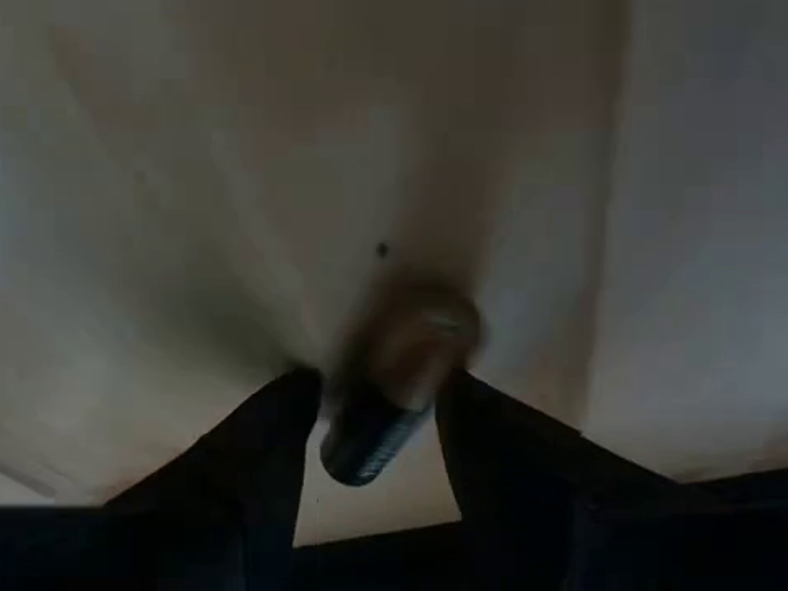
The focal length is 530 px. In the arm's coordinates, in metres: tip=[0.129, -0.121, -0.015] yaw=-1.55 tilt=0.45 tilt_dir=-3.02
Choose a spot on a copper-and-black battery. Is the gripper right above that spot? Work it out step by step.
Copper-and-black battery: pixel (421, 337)
Going straight down, the gripper lands at: (369, 392)
Offset right in the image ≈ 0.006 m
Offset up in the image ≈ 0.023 m
Image right, in the arm's axes = (cos(yaw), sin(yaw)) = (cos(-1.55), sin(-1.55)) = (0.021, -1.000)
Image up, in the arm's axes = (-sin(yaw), cos(yaw)) = (1.000, 0.021)
Move = offset right × image right + offset up × image up = 0.006 × (0.021, -1.000) + 0.023 × (1.000, 0.021) = (0.023, -0.006) m
New position = tip + move = (0.129, -0.121) + (0.023, -0.006) = (0.152, -0.127) m
Length of the move = √(0.023² + (-0.006)²) = 0.024 m
Lined up (within 0.02 m)? 0.024 ≥ 0.02, so no
